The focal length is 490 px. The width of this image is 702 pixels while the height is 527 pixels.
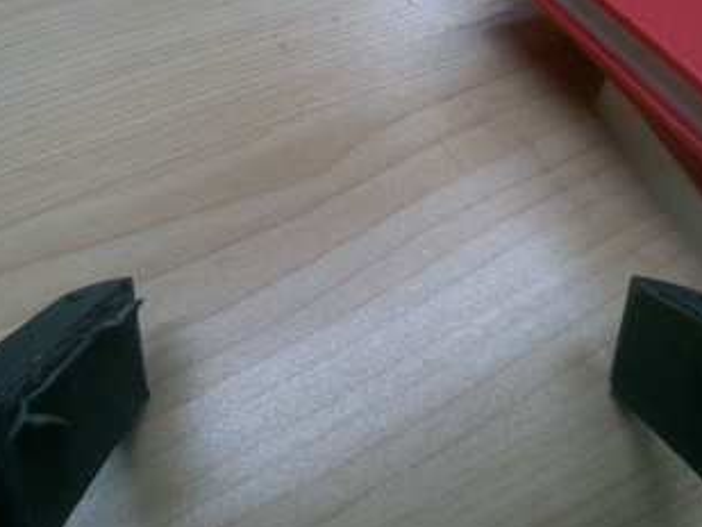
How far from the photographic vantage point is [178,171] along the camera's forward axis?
0.12m

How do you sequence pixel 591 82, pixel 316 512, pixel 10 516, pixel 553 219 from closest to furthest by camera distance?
pixel 10 516, pixel 316 512, pixel 553 219, pixel 591 82

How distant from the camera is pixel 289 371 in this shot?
99 millimetres

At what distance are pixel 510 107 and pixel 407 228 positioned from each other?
0.05 m

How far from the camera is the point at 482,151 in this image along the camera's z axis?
12.5 centimetres

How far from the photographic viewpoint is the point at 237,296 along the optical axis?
0.11m

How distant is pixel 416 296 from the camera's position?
107 millimetres

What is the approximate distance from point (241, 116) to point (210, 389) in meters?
0.07

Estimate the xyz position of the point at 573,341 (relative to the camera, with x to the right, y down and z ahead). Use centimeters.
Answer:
(4.6, 1.6, 10.4)

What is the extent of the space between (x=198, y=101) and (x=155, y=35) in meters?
0.03

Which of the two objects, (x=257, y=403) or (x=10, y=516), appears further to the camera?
(x=257, y=403)

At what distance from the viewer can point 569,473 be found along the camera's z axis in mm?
92

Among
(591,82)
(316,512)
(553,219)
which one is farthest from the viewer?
(591,82)

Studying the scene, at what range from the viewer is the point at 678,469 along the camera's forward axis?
0.306 ft

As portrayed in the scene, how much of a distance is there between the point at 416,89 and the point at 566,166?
0.04 meters

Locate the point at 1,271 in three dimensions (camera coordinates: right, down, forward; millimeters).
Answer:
(-79, 2, 106)

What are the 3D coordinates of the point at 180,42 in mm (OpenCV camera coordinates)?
(-50, -64, 140)

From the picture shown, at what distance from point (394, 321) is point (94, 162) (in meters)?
0.08

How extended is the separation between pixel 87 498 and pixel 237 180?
74 millimetres

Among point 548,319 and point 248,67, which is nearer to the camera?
point 548,319

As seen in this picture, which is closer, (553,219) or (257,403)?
(257,403)

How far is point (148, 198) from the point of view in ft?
0.38

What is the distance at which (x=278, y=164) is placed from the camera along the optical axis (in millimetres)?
122
